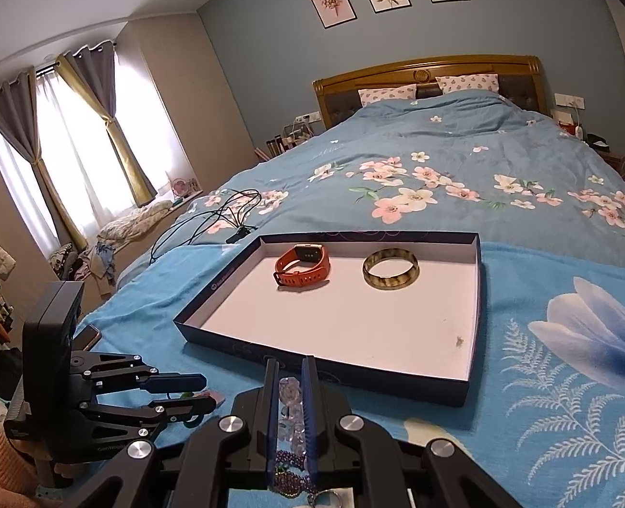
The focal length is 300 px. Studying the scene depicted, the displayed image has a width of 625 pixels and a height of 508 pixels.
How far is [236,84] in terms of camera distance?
259.9 centimetres

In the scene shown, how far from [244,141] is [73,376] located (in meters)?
3.04

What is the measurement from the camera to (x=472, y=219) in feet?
1.58

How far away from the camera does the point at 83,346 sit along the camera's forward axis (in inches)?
14.03

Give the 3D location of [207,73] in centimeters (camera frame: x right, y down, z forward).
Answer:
(-97.0, -183.6, 240.1)

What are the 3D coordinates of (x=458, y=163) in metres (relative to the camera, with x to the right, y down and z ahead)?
(0.450, -0.291, 0.808)

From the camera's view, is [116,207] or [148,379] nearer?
[148,379]

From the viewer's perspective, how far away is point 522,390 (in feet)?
0.50

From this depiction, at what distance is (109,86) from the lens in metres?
1.86

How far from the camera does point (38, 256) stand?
135.4cm

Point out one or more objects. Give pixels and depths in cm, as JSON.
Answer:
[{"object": "phone", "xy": [87, 338], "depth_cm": 37.3}]

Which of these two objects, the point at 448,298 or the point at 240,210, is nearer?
the point at 448,298

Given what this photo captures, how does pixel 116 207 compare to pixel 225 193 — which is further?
pixel 116 207

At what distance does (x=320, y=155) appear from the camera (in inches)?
45.90

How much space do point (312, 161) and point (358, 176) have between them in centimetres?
47.3

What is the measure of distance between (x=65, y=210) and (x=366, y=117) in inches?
92.08

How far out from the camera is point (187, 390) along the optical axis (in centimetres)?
22.5
